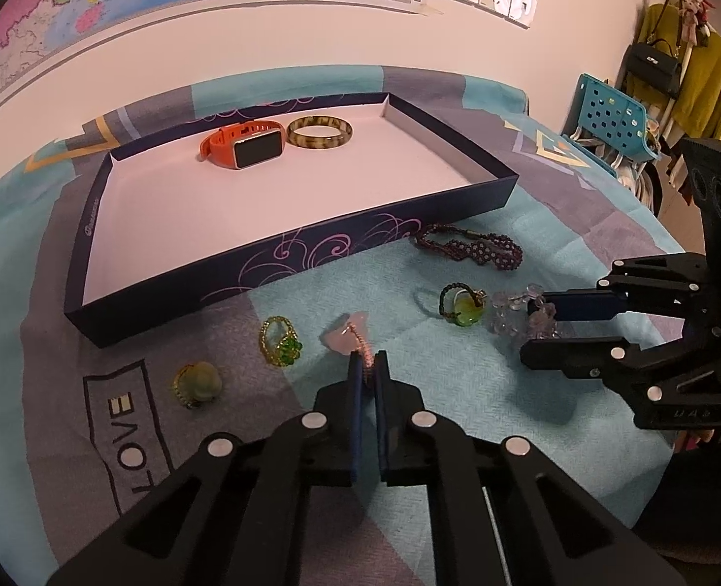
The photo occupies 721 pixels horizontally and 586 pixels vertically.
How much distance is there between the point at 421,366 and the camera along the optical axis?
0.438ft

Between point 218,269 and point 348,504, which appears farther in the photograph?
point 218,269

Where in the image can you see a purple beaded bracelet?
(472, 248)

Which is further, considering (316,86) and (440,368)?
(316,86)

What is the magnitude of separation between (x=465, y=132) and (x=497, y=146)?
4.3 cm

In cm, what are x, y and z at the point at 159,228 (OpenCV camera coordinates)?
(-13.2, -4.1, 16.4)

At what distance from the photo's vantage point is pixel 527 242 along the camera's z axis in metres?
0.198

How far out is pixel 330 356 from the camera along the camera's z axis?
0.434 ft

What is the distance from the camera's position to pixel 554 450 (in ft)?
0.360

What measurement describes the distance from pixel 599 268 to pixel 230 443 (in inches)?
10.61

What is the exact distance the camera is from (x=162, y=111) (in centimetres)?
23.9

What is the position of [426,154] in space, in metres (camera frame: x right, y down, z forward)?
(0.061, -0.129, 0.256)

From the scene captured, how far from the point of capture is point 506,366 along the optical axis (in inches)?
5.40

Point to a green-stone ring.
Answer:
[463,305]

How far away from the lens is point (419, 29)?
1.031ft

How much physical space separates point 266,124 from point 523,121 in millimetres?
428

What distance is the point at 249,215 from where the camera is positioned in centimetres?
17.9

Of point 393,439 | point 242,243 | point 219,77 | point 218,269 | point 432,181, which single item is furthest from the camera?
point 219,77

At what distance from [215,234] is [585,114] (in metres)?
0.964

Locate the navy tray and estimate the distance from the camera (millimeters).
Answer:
(284,267), 146 millimeters

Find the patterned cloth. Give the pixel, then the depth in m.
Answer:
(462, 390), 0.128 m

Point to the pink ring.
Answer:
[351, 338]

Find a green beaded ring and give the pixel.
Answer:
(280,343)
